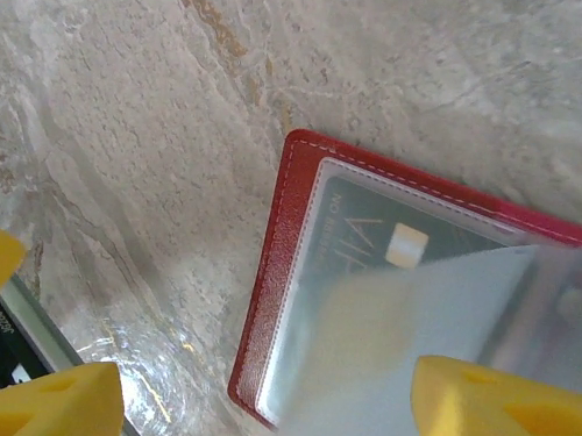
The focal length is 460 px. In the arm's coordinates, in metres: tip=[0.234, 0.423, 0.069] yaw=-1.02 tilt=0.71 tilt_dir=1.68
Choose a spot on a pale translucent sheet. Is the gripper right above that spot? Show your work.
Pale translucent sheet: pixel (435, 336)
Where the gripper would land: (361, 314)
Offset right in the image ≈ 0.021 m
Offset up in the image ≈ -0.001 m
Image right, in the arm's axes = (cos(yaw), sin(yaw)) = (cos(-1.02), sin(-1.02)) = (0.523, -0.852)
Image up, in the arm's axes = (-sin(yaw), cos(yaw)) = (0.852, 0.523)
Move = offset right × image right + offset up × image up = 0.021 × (0.523, -0.852) + (-0.001) × (0.852, 0.523) = (0.010, -0.018) m
New position = tip + move = (0.234, 0.423) + (0.010, -0.018) = (0.244, 0.405) m
Length of the move = √(0.010² + (-0.018)²) = 0.021 m
Lined up (within 0.02 m)? 0.021 ≥ 0.02, so no
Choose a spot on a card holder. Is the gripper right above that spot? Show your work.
Card holder: pixel (284, 266)
Where the gripper would land: (361, 314)
Offset right in the image ≈ -0.028 m
Offset up in the image ≈ 0.008 m
Image right, in the arm's axes = (cos(yaw), sin(yaw)) = (cos(-1.02), sin(-1.02)) = (0.523, -0.852)
Image up, in the arm's axes = (-sin(yaw), cos(yaw)) = (0.852, 0.523)
Move = offset right × image right + offset up × image up = -0.028 × (0.523, -0.852) + 0.008 × (0.852, 0.523) = (-0.008, 0.028) m
New position = tip + move = (0.234, 0.423) + (-0.008, 0.028) = (0.226, 0.451) m
Length of the move = √((-0.008)² + 0.028²) = 0.029 m
Lined up (within 0.02 m)? 0.029 ≥ 0.02, so no
